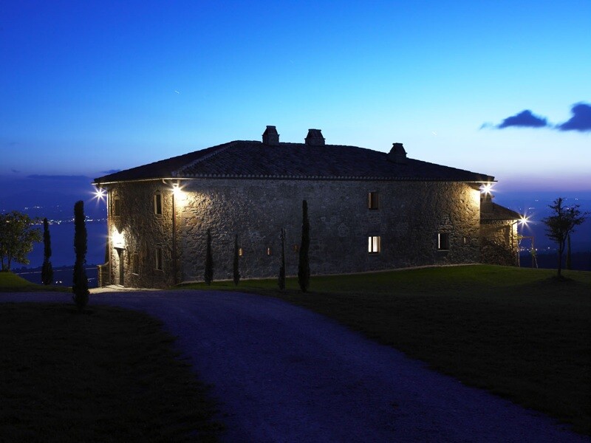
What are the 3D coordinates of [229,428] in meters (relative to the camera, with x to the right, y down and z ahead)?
(-0.85, 2.66, 7.96)

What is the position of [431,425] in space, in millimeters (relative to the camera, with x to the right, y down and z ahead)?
(1763, 2642, 8031)

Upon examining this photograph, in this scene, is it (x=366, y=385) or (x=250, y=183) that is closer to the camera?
(x=366, y=385)

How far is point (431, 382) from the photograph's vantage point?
10.1 m

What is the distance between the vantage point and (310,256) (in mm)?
32719

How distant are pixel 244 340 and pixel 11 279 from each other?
23088 millimetres

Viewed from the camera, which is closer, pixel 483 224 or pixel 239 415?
pixel 239 415

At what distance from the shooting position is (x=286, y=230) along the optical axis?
31953 mm

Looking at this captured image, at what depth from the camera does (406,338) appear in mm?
13297

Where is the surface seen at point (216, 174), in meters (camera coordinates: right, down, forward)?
(-3.85, -2.27, 30.08)

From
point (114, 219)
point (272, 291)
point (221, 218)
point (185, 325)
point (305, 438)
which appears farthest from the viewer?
point (114, 219)

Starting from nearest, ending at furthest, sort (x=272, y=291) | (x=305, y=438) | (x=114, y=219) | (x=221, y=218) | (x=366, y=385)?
(x=305, y=438), (x=366, y=385), (x=272, y=291), (x=221, y=218), (x=114, y=219)

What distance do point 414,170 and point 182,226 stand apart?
1492cm

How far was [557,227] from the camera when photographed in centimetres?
3127

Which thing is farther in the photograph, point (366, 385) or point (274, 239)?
point (274, 239)

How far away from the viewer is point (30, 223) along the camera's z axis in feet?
147

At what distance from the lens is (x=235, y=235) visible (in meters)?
31.0

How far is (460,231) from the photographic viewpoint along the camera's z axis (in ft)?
124

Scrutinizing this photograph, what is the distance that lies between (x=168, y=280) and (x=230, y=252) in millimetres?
3373

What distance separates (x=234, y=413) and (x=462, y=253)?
103 ft

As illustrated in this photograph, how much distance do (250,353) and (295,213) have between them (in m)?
20.4

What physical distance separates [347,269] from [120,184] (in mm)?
13858

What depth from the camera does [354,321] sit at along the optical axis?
1547 centimetres
